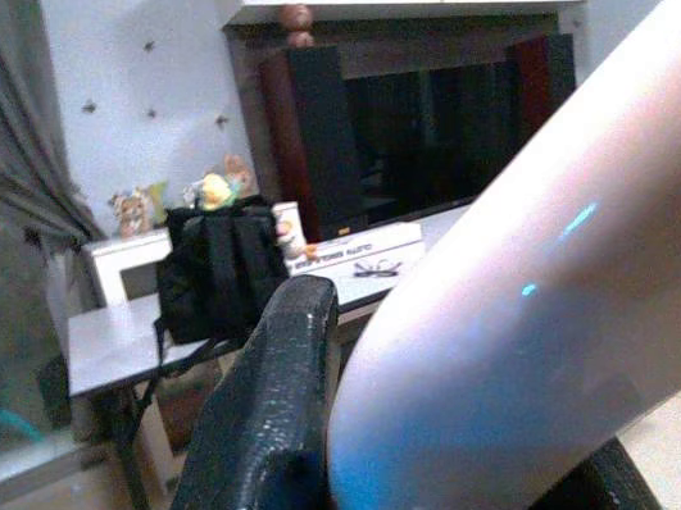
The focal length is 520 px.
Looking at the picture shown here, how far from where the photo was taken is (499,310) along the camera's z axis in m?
0.064

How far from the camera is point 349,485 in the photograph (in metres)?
0.062

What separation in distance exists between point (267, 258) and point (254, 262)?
1.65 inches

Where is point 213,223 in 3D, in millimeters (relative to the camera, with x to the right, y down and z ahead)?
(-247, -59, 1002)

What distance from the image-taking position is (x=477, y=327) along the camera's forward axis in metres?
0.065

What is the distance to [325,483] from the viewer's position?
6.3 centimetres

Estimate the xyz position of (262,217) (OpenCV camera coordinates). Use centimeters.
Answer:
(-16.3, -7.7, 107.5)

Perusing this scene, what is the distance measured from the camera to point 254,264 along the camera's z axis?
3.408ft

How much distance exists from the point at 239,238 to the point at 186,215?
11.8 centimetres

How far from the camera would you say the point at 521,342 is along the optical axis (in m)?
0.064

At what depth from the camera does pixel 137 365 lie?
42.18 inches

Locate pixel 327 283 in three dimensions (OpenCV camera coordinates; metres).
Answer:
(-0.003, 0.006, 0.109)

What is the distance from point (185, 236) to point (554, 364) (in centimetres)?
101.0

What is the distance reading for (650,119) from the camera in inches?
2.17

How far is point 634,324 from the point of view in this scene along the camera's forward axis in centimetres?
6.4

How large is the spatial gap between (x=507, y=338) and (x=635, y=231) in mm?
19

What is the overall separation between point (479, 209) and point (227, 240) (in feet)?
3.213
